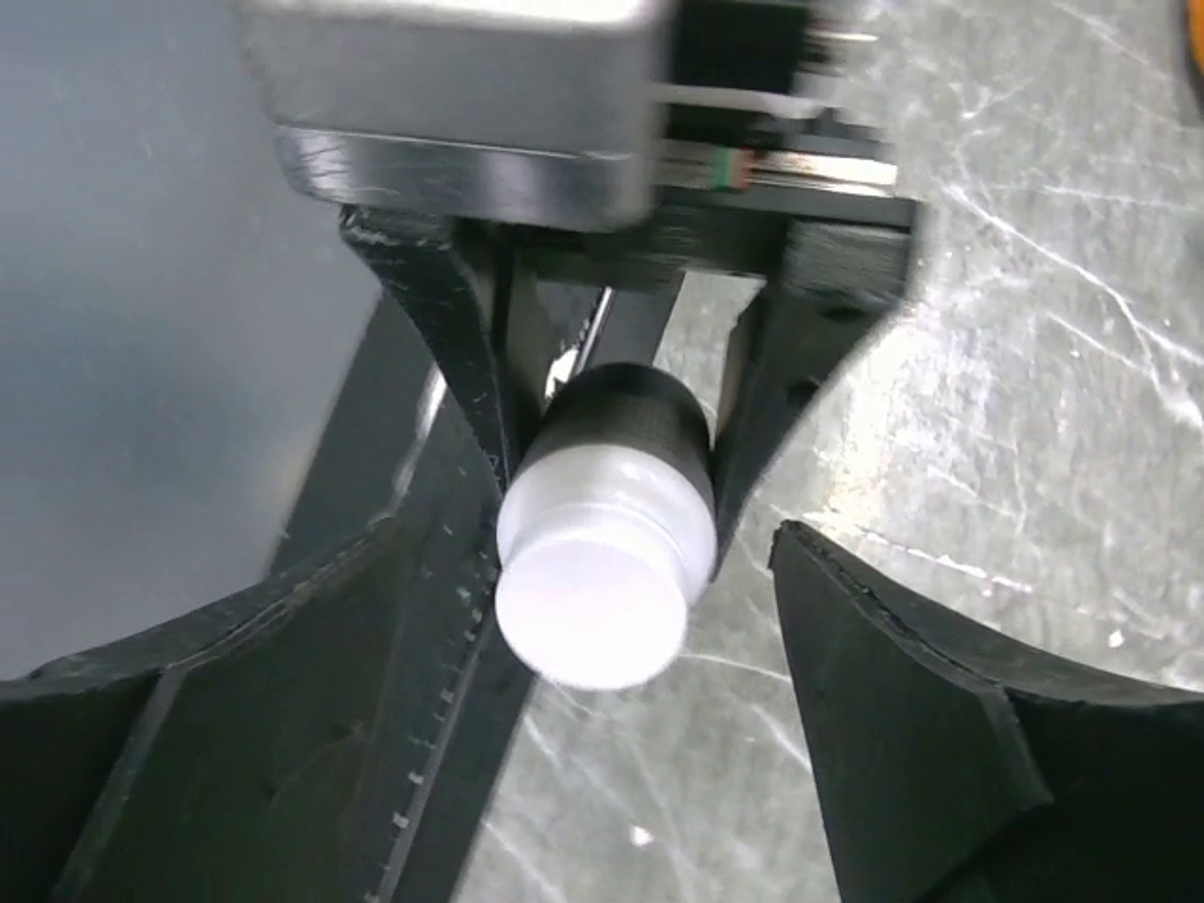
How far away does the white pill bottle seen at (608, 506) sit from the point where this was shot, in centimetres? ~14.9 centimetres.
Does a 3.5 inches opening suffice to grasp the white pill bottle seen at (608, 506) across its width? Yes.
